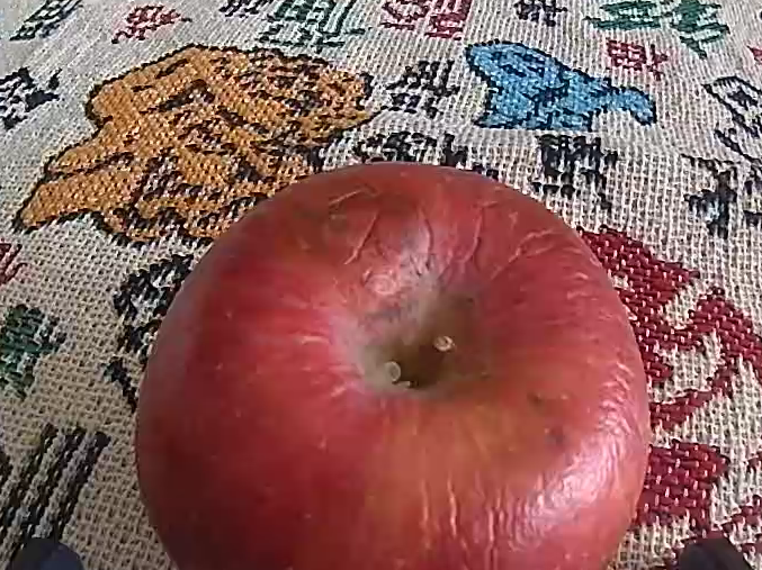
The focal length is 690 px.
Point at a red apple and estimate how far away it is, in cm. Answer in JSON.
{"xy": [394, 415], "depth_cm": 7.3}
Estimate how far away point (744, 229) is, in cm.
14.7
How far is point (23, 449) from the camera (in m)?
0.122
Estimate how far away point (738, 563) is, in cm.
9.0
